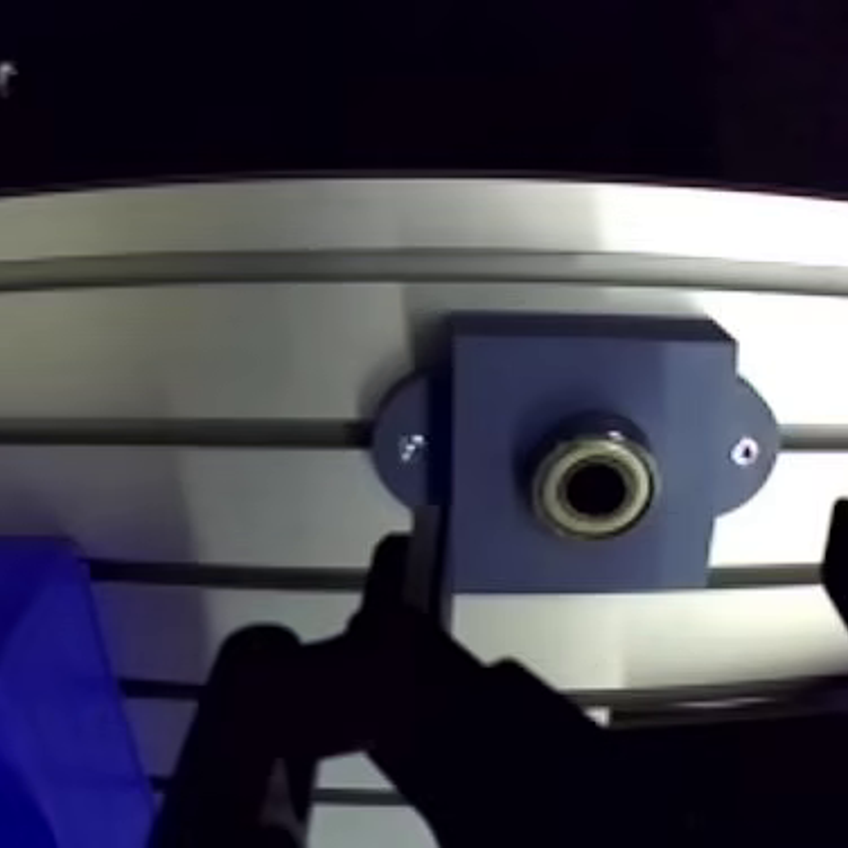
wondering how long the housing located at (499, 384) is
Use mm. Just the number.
120

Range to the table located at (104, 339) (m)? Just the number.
0.236

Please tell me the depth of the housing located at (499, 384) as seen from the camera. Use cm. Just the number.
22.2

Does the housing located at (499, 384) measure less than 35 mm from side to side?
no

